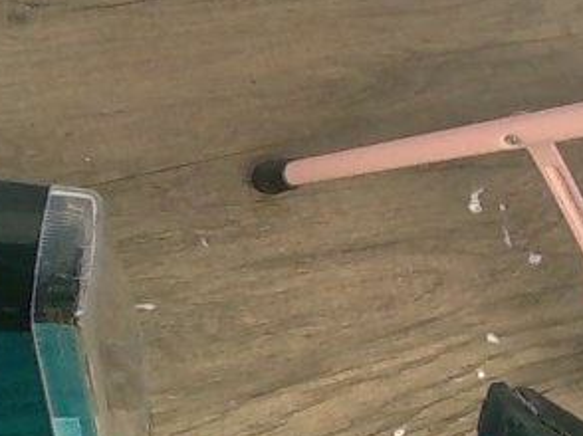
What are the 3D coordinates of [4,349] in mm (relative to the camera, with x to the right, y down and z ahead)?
(-63, 29, 168)

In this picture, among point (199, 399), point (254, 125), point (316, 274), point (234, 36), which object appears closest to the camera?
point (199, 399)

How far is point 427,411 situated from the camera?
39.6cm

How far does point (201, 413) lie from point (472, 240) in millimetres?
190

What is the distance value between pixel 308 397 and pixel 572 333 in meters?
0.156

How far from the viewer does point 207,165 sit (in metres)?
0.443

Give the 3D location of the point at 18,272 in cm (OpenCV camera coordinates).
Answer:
(-5.9, 1.2, 16.3)

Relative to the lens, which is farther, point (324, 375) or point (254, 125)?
point (254, 125)

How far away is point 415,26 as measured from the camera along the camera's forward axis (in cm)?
55.4

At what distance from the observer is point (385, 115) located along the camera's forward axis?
0.500m

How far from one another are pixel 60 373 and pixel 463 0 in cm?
48.5

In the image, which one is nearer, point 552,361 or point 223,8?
point 552,361

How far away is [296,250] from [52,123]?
0.156m

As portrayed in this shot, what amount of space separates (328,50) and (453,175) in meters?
0.118

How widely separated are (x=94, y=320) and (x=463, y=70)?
419 mm

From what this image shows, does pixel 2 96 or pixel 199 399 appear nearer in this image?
pixel 199 399

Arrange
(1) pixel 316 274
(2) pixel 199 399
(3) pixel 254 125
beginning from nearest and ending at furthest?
1. (2) pixel 199 399
2. (1) pixel 316 274
3. (3) pixel 254 125

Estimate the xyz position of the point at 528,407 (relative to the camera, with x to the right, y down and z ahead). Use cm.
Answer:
(2.5, 2.0, 8.8)

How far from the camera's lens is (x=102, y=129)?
0.439 meters

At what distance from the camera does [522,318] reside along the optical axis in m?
0.440

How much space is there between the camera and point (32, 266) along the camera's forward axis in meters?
0.165

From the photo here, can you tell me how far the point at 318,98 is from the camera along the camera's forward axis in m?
0.493

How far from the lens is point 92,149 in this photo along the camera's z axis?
1.409ft
